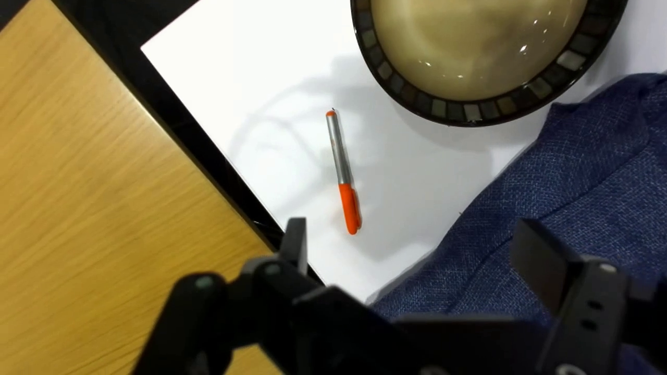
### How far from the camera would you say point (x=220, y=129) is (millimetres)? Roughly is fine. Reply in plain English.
392mm, roughly.

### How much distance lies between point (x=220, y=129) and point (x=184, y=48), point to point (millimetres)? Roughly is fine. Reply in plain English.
It comes to 81mm.

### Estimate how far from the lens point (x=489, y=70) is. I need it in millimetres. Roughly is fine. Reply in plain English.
Depth: 346mm.

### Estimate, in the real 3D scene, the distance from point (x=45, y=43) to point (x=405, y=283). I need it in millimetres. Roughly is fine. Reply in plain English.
~427mm

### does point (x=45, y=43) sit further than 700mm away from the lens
no

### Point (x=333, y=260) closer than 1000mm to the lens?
yes

